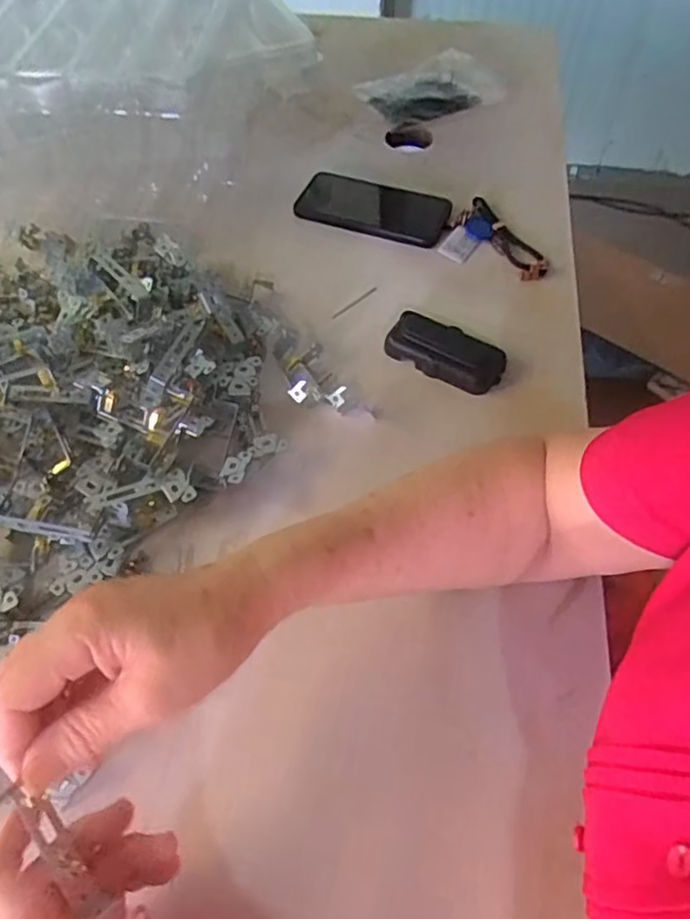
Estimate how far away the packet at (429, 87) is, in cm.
83.6
